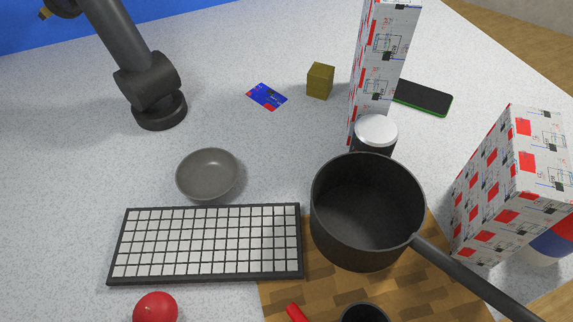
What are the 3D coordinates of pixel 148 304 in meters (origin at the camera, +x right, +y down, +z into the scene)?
(-0.186, 0.193, 0.456)

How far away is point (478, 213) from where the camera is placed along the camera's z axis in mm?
471

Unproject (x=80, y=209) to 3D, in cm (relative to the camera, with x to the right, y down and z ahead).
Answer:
(-36.7, 8.7, 60.5)

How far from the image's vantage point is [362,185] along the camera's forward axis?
620mm

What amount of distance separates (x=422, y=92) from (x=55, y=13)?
0.818 metres

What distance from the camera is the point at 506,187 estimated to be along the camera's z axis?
0.407 m

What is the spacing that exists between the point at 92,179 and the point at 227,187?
26.2 cm

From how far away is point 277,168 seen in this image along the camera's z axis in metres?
0.652

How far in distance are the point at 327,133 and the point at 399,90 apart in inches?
8.17

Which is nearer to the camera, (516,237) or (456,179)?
(516,237)

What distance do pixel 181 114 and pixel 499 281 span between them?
64.7 centimetres

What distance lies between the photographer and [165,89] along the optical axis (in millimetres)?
662

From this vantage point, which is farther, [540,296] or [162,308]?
[540,296]

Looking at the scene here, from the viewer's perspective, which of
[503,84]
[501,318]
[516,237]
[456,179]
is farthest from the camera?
[503,84]

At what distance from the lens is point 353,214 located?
58.5 centimetres

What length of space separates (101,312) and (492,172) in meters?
0.592

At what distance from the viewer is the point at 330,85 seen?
29.71 inches

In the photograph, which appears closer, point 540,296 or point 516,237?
point 516,237

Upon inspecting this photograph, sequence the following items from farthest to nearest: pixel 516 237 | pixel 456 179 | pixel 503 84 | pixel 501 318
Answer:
pixel 503 84 > pixel 456 179 > pixel 501 318 > pixel 516 237

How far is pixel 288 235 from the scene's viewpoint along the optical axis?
1.807 feet

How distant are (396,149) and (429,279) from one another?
0.839 feet

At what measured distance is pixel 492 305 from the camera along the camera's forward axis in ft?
1.314

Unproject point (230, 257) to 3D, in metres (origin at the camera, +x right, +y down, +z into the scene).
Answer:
(-0.087, 0.151, 0.530)
